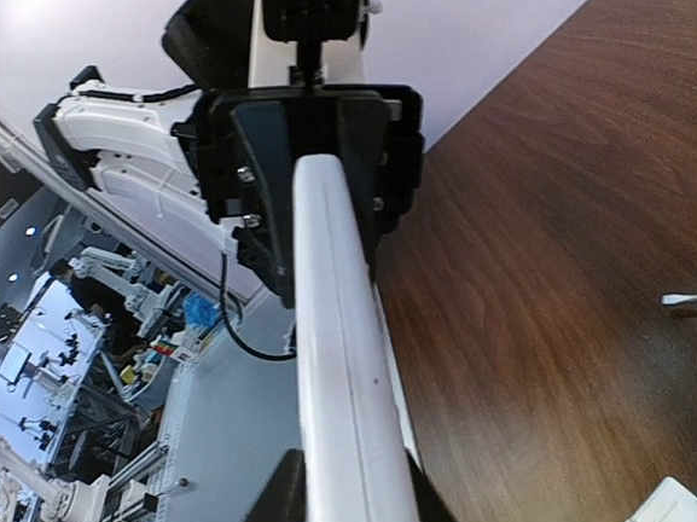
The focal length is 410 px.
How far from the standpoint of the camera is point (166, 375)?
1.615 meters

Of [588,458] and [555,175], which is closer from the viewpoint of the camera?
[588,458]

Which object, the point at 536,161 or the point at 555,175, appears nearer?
the point at 555,175

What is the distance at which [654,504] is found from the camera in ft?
0.468

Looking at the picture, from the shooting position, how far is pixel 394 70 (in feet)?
1.740

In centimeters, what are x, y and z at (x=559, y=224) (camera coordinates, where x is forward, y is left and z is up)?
(30.6, -17.4, 2.9)

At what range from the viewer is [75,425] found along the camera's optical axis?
2413mm

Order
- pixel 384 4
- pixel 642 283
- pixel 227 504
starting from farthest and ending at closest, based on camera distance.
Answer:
pixel 384 4, pixel 227 504, pixel 642 283

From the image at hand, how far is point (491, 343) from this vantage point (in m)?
0.297

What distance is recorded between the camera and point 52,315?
2703 millimetres

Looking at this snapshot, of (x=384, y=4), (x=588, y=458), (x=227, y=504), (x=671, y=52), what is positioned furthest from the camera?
(x=384, y=4)

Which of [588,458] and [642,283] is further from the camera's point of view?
[642,283]

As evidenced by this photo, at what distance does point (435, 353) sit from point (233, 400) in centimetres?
35.1

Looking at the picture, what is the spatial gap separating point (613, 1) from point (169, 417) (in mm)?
1028

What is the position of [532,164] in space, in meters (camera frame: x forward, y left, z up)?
(0.371, -0.182, 0.094)

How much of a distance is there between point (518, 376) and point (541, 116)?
291 millimetres

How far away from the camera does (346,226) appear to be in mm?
101

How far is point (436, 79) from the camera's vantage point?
0.540 metres

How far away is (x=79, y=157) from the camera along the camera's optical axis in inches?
14.19

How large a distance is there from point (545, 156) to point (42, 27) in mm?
715

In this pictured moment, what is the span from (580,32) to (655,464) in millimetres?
508

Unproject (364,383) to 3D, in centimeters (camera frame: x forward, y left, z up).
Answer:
(8.1, -0.3, -2.5)

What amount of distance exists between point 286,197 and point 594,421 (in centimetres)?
21.4
